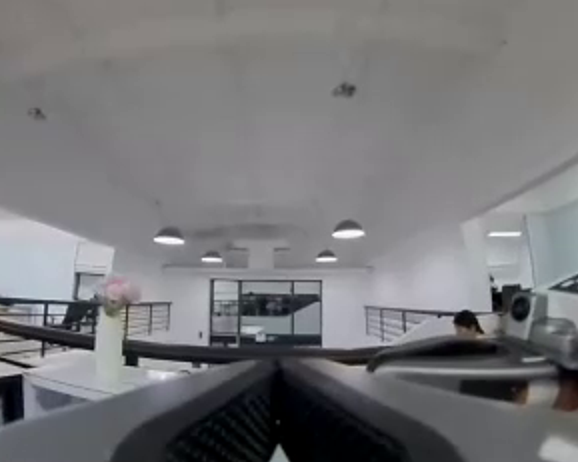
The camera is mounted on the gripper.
**Question:** is pixel (x=499, y=229) nearer to camera compared to pixel (x=455, y=67)
**Answer:** no

**Question:** Tell me the distance from the viewpoint to pixel (x=437, y=213).
**Answer:** 4.33 metres

**Question:** What's nearer the camera in this picture, pixel (x=129, y=117) or pixel (x=81, y=47)?
**Answer:** pixel (x=81, y=47)

**Question:** What is the distance between the camera and pixel (x=341, y=11)?
**Answer:** 2.28 metres

**Question:** Estimate depth: pixel (x=201, y=275).
**Answer:** 8.28 metres

